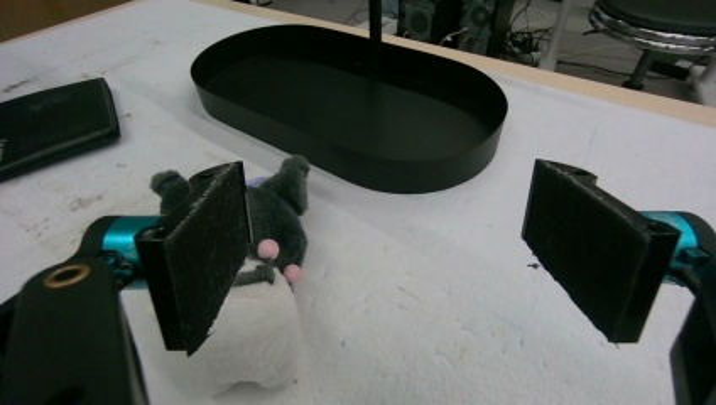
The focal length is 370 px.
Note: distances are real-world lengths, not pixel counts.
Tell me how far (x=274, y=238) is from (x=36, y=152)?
0.237 meters

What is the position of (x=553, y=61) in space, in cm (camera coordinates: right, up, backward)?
(83.6, 60.4, -154.8)

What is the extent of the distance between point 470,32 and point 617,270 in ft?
5.736

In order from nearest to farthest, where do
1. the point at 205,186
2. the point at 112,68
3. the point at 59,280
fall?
the point at 59,280
the point at 205,186
the point at 112,68

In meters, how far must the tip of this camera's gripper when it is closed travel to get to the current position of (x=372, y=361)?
0.091

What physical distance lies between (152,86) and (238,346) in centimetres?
33.6

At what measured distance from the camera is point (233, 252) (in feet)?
0.322

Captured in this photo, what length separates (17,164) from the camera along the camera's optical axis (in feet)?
0.895

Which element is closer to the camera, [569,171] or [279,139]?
[569,171]

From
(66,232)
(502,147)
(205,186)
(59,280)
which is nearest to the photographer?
(59,280)

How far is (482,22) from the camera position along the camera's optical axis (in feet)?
5.057

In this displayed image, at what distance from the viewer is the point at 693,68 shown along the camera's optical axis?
1446 mm

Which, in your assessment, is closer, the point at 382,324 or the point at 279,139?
the point at 382,324

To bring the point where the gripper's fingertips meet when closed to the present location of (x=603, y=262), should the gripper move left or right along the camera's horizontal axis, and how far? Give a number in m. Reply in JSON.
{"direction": "right", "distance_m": 0.044}

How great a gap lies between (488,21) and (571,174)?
169.9 centimetres

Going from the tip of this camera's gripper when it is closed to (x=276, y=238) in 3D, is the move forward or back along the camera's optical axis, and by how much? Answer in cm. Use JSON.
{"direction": "forward", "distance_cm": 6.2}

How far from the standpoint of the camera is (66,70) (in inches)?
16.11

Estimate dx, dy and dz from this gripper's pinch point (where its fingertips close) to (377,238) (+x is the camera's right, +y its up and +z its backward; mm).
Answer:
(4, -14, -115)

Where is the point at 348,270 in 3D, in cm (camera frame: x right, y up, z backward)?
(-0.4, -3.9, -21.1)

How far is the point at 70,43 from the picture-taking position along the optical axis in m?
0.462

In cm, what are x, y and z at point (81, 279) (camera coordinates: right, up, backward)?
(-4.7, -1.3, -6.2)

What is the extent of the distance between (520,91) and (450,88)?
0.074 m

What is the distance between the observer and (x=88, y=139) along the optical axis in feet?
0.947

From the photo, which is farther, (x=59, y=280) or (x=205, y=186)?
(x=205, y=186)

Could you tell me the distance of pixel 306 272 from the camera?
0.211m

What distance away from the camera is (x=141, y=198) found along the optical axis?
0.255 m

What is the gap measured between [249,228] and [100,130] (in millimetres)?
259
